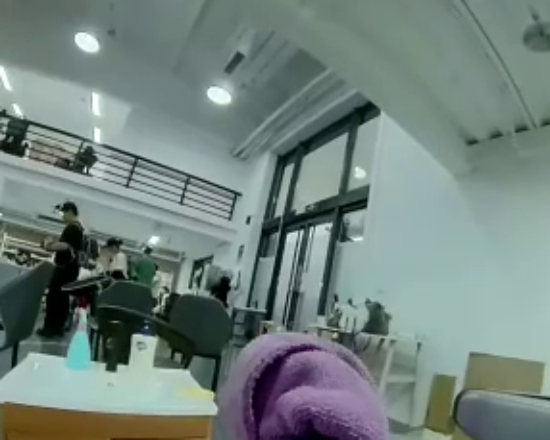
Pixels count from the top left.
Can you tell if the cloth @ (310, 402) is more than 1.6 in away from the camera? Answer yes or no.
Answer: Yes
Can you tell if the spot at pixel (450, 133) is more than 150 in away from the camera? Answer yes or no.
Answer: No
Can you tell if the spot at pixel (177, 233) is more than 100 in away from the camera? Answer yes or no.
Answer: Yes
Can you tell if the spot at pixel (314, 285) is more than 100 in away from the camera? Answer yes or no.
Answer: Yes
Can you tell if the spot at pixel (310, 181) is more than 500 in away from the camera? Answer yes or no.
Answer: No
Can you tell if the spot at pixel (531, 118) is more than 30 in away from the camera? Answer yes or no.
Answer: Yes
